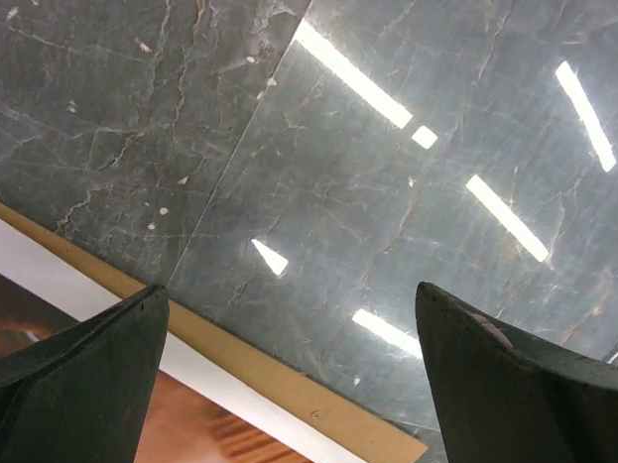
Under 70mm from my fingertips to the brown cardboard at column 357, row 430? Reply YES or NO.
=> NO
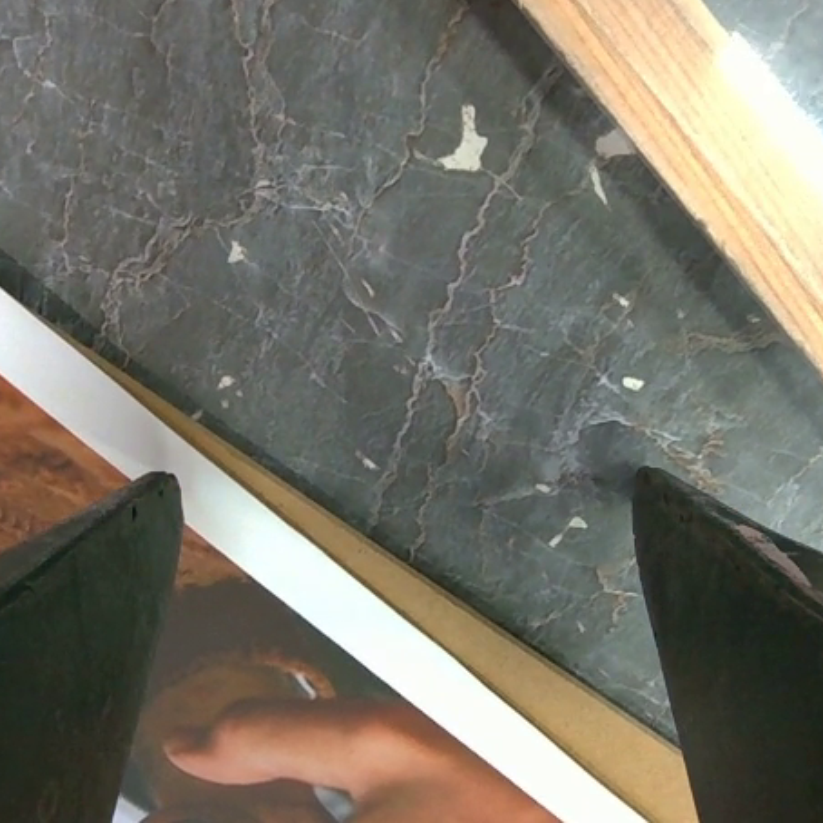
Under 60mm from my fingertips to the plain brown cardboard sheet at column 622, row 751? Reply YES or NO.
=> NO
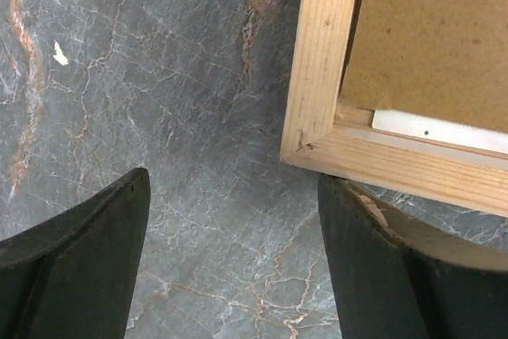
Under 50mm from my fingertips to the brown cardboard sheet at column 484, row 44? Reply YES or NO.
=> NO
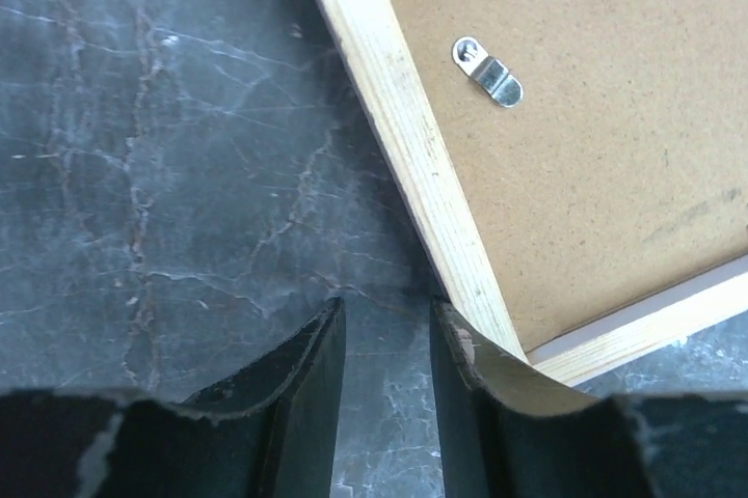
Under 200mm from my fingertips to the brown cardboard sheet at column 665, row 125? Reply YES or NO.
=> YES
